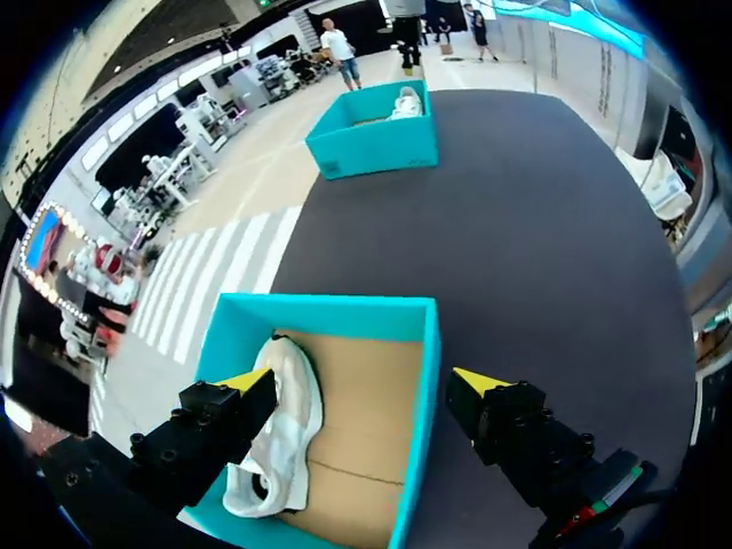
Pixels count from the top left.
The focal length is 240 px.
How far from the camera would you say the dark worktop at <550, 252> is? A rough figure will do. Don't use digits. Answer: Thirty-three centimetres.
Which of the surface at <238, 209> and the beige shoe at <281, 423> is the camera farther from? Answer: The surface at <238, 209>.
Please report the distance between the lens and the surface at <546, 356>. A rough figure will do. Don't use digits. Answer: Twenty-six centimetres.
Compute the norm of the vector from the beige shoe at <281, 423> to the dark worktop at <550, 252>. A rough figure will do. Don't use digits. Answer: Forty-nine centimetres.
